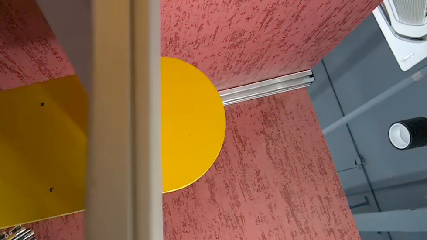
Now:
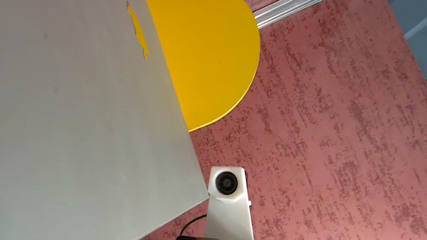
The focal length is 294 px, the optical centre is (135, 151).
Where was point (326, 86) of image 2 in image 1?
[264, 168]
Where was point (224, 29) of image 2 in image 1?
[196, 108]
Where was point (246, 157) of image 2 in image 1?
[191, 222]
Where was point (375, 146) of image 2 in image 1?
[300, 229]
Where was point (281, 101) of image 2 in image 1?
[226, 175]
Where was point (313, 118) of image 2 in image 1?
[252, 195]
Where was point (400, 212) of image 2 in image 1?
out of view
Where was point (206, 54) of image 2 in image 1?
[178, 126]
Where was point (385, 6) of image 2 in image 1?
[312, 112]
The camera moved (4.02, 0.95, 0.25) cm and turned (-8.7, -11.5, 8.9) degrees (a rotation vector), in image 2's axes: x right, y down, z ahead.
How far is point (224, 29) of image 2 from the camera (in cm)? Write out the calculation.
In image 1: (196, 108)
Lens distortion: small, but non-square pixels can throw off triangulation
Estimated depth ≈ 39.7 cm
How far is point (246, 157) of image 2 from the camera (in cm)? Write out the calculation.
In image 1: (191, 222)
Lens distortion: small
Corrected for the turn = (191, 222) rotated by (8.7, 11.5, -8.9) degrees = (261, 165)
Parallax in x = 261 - 246 = 15 px
Pixels from centre = 261 - 135 = 126 px
Depth = (focal length × move right - pixels from centre × move ahead) / parallax = (294 × 4.02 - 126 × 0.25) / 15 = (1181.88 - 31.5) / 15 = 1150.38 / 15 = 76.7 cm
